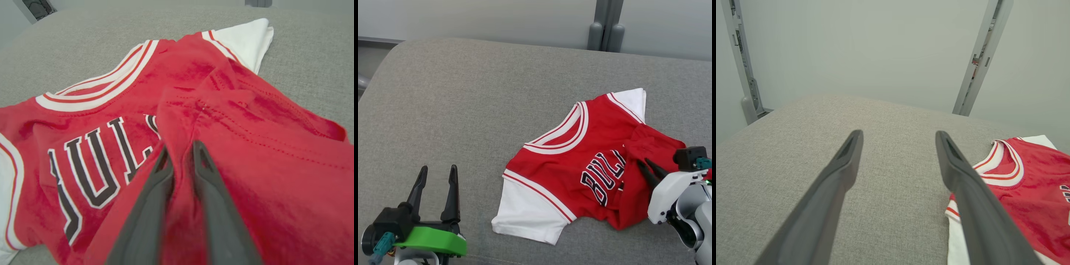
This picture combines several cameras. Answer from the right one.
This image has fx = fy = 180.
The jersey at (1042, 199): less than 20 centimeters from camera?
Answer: No
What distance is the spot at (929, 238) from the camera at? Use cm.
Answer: I'd estimate 20.4 centimeters.
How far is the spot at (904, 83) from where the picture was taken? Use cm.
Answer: Roughly 76.9 centimeters.
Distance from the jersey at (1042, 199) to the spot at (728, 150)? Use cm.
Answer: Around 47.6 centimeters, point to point.
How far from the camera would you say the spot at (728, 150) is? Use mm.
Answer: I'd say 279 millimeters.
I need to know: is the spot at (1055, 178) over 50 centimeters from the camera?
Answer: No
